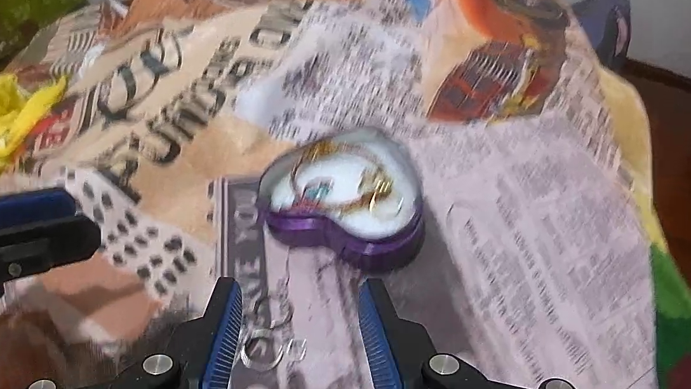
<question>Before the grasp: does the purple tin box located at (x=379, y=236) fit within a 42 millimetres grip aperture?
A) Yes B) No</question>
<answer>B</answer>
<question>What's the range from the camera to the purple tin box located at (x=379, y=236)?
A) 204 millimetres B) 140 millimetres C) 66 millimetres D) 96 millimetres</question>
<answer>A</answer>
<question>Determine the distance from the green box located at (x=2, y=24) to the purple tin box located at (x=379, y=236).
A) 7139 millimetres B) 1695 millimetres C) 3478 millimetres</question>
<answer>B</answer>
